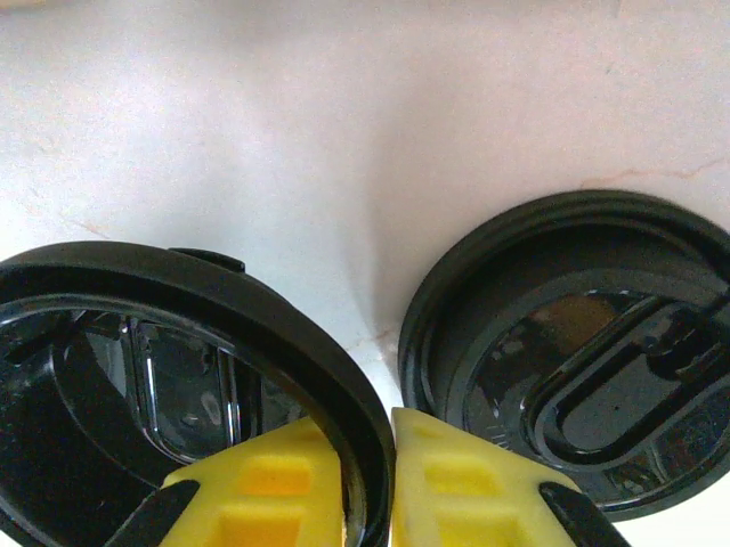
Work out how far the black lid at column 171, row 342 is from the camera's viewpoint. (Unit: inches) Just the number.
3.6
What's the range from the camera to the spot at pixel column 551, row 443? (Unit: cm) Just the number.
10.7
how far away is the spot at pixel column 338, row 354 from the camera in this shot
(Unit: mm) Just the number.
68
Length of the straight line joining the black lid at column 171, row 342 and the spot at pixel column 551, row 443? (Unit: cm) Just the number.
9.0
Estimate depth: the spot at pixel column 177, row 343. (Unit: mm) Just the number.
91
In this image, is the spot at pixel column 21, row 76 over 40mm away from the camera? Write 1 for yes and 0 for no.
1
